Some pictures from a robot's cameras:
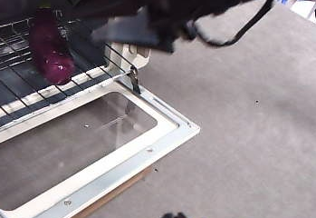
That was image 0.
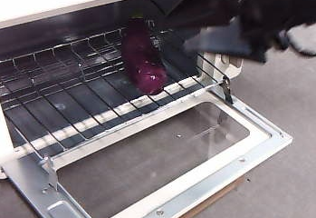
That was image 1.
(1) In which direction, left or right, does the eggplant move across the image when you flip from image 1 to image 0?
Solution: Left
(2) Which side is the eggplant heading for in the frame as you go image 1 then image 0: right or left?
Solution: Left
